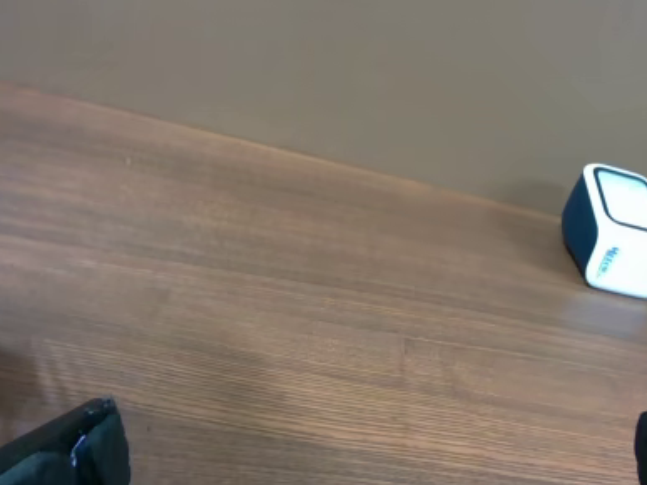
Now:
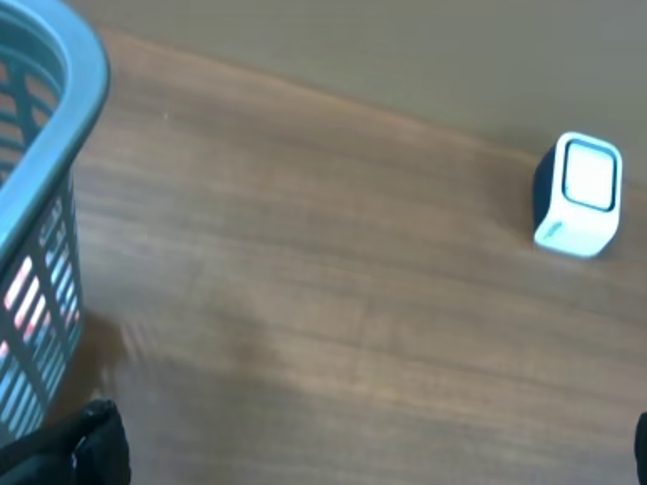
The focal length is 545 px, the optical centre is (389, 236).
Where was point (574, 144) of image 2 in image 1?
[601, 172]
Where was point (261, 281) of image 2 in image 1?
[255, 312]
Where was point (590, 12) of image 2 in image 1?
[591, 29]
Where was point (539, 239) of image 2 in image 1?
[592, 278]
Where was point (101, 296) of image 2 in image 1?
[12, 323]
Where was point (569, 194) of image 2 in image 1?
[615, 217]
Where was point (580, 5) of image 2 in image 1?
[580, 23]
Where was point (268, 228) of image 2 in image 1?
[259, 260]
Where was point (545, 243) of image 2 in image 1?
[600, 282]
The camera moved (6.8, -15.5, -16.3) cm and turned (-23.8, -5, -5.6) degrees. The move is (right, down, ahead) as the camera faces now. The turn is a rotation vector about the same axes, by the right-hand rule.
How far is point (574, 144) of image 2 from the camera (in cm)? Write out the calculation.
Match in image 1: (601, 172)
Lens distortion: small
With the camera's turn undone = (601, 172) rotated by (23.8, 5, 5.6) degrees = (714, -64)
Disparity in y = -64 - 144 = -208 px
Pixels from centre = -64 - 236 = -300 px
Depth = (focal length * move down - pixels from centre * move ahead) / disparity = (545 * (-15.5) - (-300) * (-16.3)) / (-208) = (-8447.5 - 4890) / (-208) = -13337.5 / (-208) = 64.1 cm
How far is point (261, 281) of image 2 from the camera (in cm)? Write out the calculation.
Match in image 1: (255, 312)
Lens distortion: small
With the camera's turn undone = (255, 312) rotated by (23.8, 5, 5.6) degrees = (306, 70)
Disparity in y = 70 - 281 = -211 px
Pixels from centre = 70 - 236 = -166 px
Depth = (focal length * move down - pixels from centre * move ahead) / disparity = (545 * (-15.5) - (-166) * (-16.3)) / (-211) = (-8447.5 - 2705.8) / (-211) = -11153.3 / (-211) = 52.9 cm
